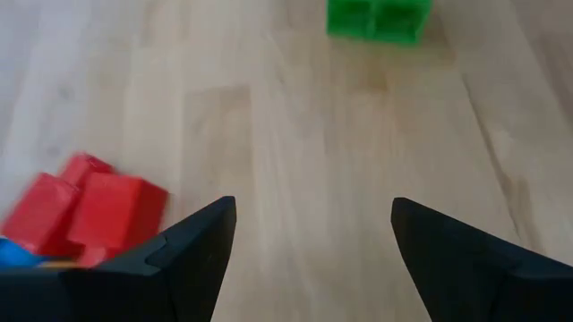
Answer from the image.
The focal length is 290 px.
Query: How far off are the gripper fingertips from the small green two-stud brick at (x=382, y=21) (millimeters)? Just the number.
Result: 152
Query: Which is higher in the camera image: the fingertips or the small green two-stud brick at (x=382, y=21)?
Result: the small green two-stud brick at (x=382, y=21)
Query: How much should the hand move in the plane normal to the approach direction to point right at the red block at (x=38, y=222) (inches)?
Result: left: 5.8, then down: 1.1
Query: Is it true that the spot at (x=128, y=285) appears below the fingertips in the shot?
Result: yes
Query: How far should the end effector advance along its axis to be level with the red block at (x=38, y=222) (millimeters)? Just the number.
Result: 39
